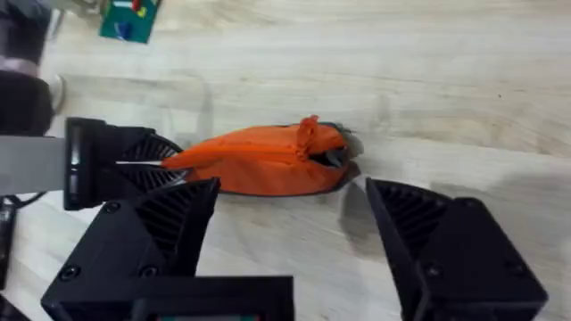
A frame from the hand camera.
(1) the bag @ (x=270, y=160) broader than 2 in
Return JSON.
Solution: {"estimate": true}
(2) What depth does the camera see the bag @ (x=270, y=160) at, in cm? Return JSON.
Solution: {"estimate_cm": 33.9}
